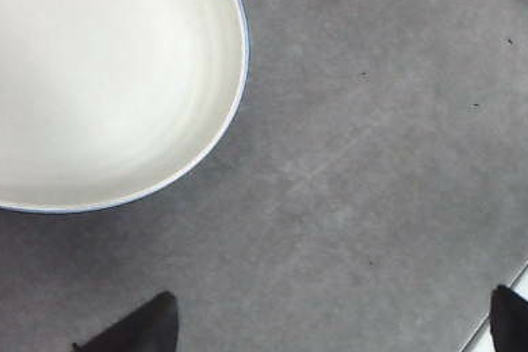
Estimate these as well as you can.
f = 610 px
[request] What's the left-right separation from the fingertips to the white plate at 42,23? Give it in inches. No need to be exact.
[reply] 6 inches left
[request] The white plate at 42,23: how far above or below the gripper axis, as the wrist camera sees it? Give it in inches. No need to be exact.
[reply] 1 inch up
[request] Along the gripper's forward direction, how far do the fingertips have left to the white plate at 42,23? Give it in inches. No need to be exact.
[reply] approximately 8 inches
